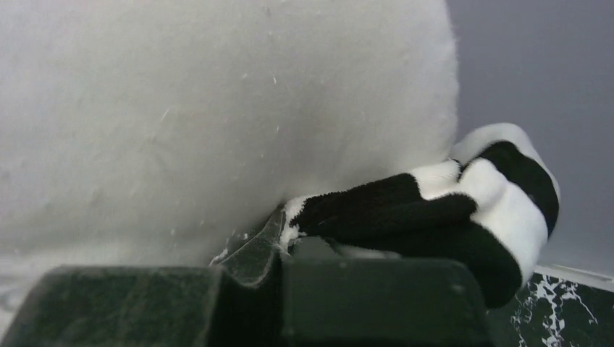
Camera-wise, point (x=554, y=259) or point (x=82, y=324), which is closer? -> point (x=82, y=324)
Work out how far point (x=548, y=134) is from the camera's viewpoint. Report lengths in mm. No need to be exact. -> around 424 mm
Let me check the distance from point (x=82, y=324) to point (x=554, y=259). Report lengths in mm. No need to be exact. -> around 712 mm
